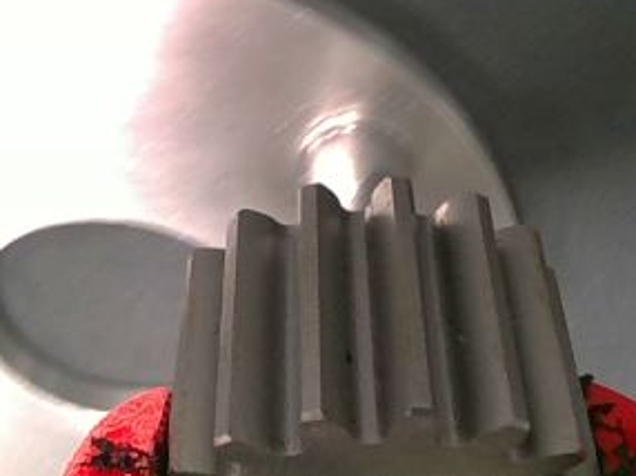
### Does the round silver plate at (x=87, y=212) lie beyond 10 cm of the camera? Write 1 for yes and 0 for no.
1

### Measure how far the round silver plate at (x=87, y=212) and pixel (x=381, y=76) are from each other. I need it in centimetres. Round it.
5 cm.

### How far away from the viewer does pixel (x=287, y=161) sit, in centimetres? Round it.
13 cm.

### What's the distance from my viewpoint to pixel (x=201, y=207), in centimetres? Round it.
13 cm.

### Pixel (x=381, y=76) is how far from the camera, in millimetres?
117 mm.

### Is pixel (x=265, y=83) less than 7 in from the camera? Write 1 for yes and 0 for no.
1

